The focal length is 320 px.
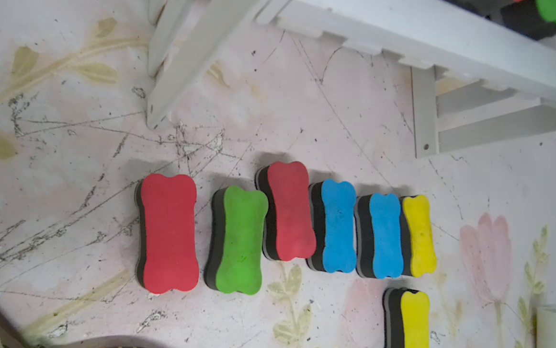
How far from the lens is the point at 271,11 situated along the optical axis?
0.115 m

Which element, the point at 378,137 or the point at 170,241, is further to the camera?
the point at 378,137

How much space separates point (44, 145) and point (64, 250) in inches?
2.46

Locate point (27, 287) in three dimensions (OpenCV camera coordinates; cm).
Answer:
(-14.6, 6.2, 15.8)

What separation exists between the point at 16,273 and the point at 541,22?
0.975ft

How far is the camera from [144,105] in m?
0.219

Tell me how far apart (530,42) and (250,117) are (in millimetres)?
163

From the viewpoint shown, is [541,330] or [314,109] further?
[541,330]

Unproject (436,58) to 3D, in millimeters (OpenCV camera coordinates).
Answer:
(64, -44, 161)

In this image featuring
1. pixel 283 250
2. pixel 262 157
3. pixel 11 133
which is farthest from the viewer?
pixel 262 157

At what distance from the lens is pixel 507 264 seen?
458 millimetres

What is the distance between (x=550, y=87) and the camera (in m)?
0.209

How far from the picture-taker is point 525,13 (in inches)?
7.37

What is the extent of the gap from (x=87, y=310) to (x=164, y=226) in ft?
0.226

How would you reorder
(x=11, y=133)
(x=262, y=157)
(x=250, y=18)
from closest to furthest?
(x=250, y=18)
(x=11, y=133)
(x=262, y=157)

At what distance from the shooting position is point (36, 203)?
0.550 ft

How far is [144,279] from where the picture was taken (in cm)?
18.2

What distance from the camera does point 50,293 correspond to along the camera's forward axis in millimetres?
164

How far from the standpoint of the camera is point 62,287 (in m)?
0.169

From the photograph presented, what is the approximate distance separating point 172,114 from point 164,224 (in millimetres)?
77

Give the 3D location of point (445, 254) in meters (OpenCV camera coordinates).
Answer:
(0.175, 0.085, 0.392)

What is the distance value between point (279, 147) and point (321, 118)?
2.13 inches

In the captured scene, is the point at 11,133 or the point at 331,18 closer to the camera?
the point at 331,18
